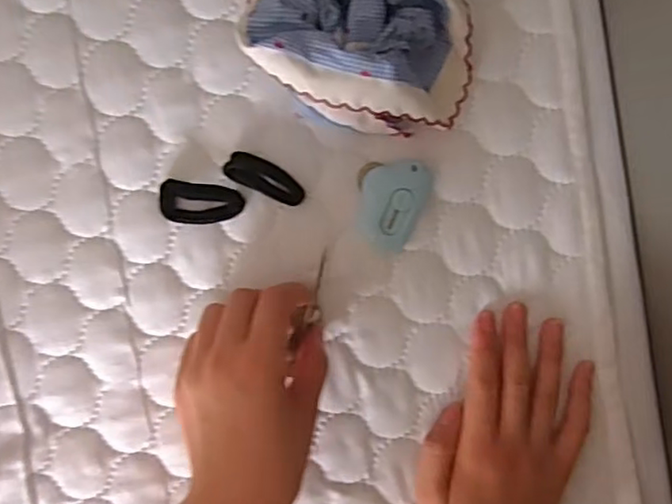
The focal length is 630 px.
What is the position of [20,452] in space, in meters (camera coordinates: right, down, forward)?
(-0.187, 0.119, 0.362)

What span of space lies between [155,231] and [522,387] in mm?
232

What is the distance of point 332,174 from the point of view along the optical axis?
1.206ft

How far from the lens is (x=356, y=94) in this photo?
31.5 cm

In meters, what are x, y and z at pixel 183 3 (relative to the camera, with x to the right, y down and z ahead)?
(-0.088, -0.144, 0.358)

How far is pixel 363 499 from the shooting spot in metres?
0.381

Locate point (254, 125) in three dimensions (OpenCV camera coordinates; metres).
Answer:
(-0.047, -0.074, 0.364)

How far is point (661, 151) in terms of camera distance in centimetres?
35.9

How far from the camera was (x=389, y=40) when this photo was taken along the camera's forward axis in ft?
1.113

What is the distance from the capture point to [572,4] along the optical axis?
14.72 inches

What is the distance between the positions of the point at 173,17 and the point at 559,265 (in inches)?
10.59

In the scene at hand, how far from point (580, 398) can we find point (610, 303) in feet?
0.196

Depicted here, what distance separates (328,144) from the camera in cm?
36.6

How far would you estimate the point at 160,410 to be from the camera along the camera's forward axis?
0.372 metres

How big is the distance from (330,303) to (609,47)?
0.223m

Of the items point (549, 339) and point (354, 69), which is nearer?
point (354, 69)

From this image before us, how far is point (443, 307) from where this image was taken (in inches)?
14.95

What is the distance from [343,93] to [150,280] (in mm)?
158

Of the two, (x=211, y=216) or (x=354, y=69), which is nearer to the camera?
(x=354, y=69)

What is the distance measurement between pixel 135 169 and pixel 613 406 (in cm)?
32.0
